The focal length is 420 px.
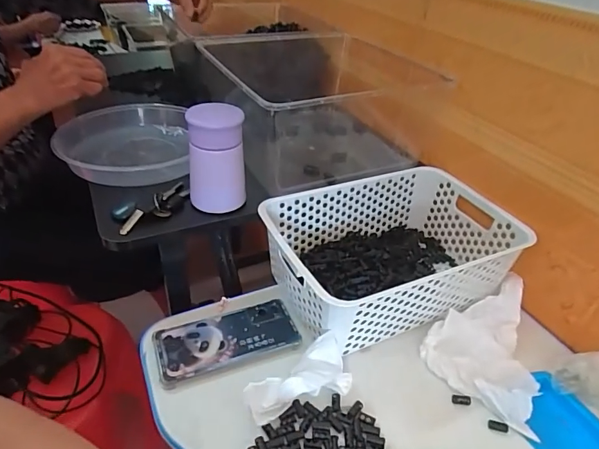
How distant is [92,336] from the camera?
2.387ft

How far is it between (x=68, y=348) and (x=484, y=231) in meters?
0.683

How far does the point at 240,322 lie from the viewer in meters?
0.527

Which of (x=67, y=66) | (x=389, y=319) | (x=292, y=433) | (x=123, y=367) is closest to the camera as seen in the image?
(x=292, y=433)

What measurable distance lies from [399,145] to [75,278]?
702 millimetres

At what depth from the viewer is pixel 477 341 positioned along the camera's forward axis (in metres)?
0.517

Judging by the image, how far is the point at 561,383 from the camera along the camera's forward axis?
49.2 cm

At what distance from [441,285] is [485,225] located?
16.8 centimetres

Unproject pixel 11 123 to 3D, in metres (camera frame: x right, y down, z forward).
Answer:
(-0.446, -0.157, 0.644)

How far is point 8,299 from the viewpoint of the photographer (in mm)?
756

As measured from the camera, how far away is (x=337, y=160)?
70.4 centimetres

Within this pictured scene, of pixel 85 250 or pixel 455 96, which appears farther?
pixel 85 250

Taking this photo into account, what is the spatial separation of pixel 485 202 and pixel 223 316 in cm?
39.8

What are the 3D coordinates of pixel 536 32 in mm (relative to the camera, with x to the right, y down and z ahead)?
(283, -229, 508)

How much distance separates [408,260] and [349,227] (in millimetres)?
103

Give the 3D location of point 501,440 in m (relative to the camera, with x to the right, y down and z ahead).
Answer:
(0.207, 0.221, 0.435)

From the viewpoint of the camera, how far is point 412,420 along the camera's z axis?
0.444m

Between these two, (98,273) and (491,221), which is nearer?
(491,221)

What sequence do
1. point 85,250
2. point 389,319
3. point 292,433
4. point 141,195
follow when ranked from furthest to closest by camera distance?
1. point 85,250
2. point 141,195
3. point 389,319
4. point 292,433

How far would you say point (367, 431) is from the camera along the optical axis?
42.8 centimetres

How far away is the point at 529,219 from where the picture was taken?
1.878 ft

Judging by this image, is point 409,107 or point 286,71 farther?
point 286,71

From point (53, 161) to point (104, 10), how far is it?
6.669 feet
